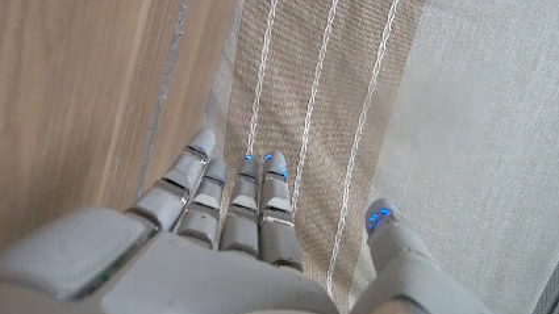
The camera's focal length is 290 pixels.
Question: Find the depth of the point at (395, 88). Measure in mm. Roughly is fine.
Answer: ~578 millimeters

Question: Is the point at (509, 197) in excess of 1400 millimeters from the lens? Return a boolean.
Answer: False

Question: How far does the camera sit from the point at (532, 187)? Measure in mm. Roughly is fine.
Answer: ~620 millimeters

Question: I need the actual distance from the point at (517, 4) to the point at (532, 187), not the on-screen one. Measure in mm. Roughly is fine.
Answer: ~326 millimeters

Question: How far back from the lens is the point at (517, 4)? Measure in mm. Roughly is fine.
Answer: ~560 millimeters

